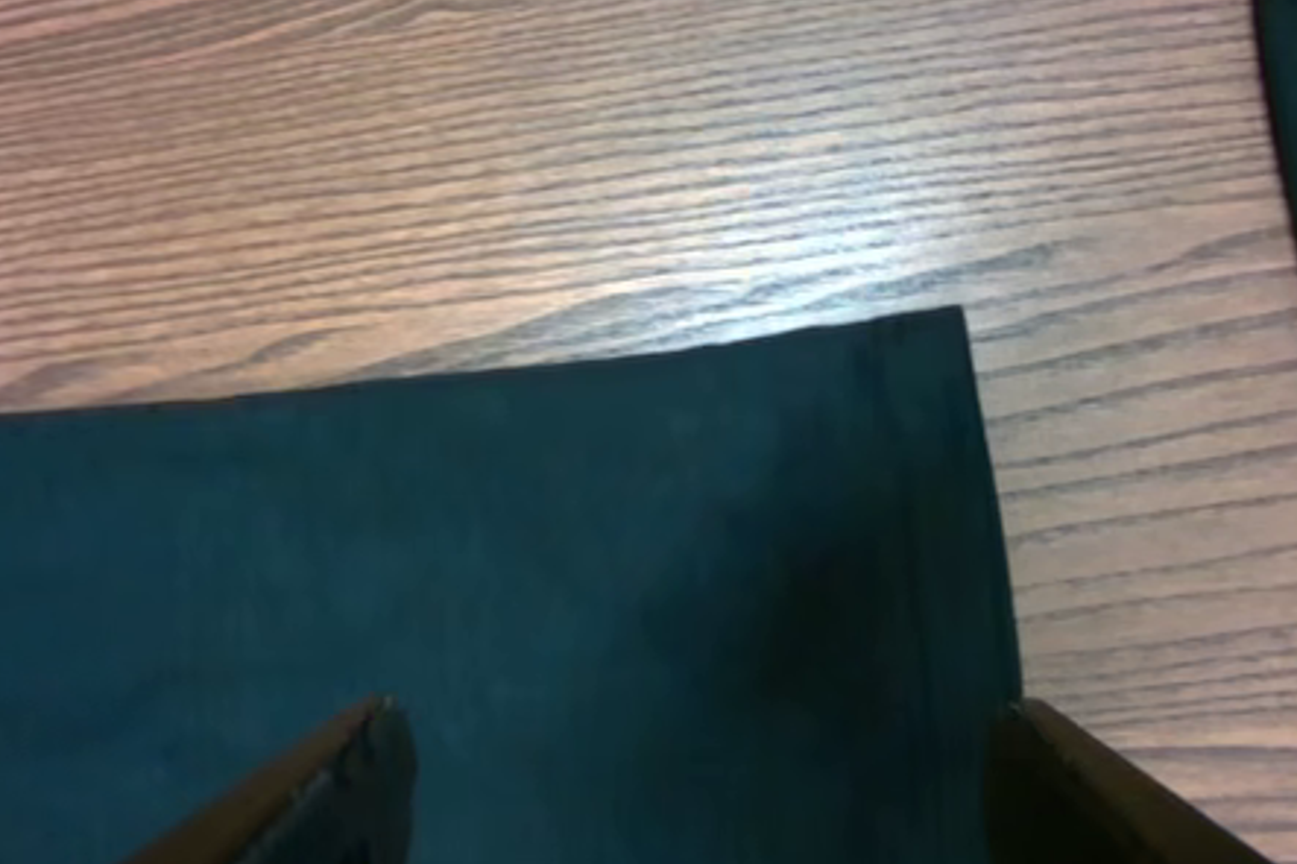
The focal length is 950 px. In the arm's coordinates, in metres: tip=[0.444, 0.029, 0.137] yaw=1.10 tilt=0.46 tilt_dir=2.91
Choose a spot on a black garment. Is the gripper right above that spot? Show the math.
Black garment: pixel (648, 560)
Where the gripper would land: (762, 550)
Gap right in the picture: about -0.029 m
Gap up in the picture: about -0.003 m
Picture right, in the arm's axes = (cos(yaw), sin(yaw)) = (cos(1.10), sin(1.10)) = (0.454, 0.891)
Picture up, in the arm's axes = (-sin(yaw), cos(yaw)) = (-0.891, 0.454)
Move = gap right * picture right + gap up * picture up = -0.029 * (0.454, 0.891) + (-0.003) * (-0.891, 0.454) = (-0.010, -0.027) m
New position = tip + move = (0.444, 0.029) + (-0.010, -0.027) = (0.434, 0.002) m
Length of the move = sqrt((-0.010)^2 + (-0.027)^2) = 0.029 m
Lined up (within 0.02 m)? 0.029 >= 0.02, so no
